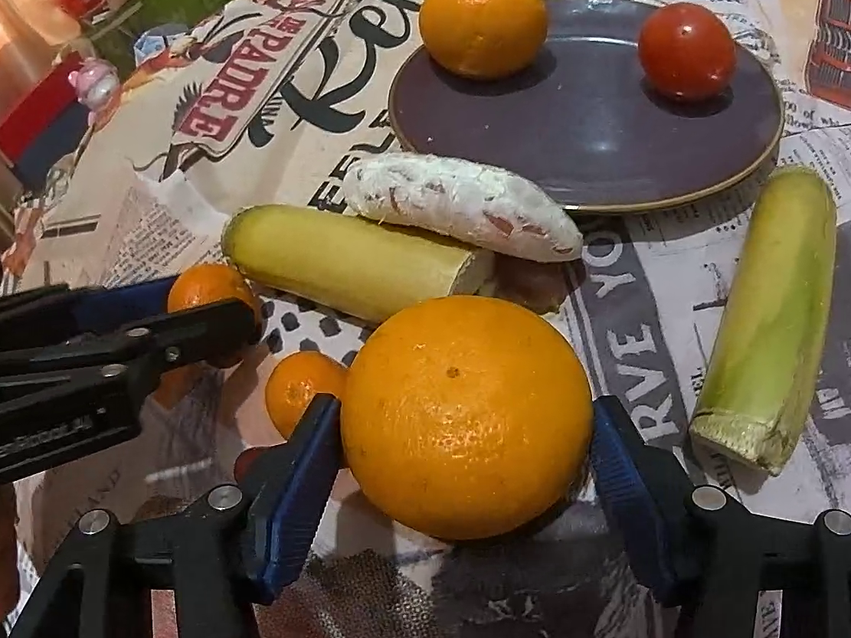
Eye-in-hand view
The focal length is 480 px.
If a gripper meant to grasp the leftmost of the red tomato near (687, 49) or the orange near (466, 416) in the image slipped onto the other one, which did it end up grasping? The red tomato
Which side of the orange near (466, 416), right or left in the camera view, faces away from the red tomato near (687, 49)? Left
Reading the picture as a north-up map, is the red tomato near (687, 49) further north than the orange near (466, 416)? Yes
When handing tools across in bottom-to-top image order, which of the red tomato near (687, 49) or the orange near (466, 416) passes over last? The red tomato
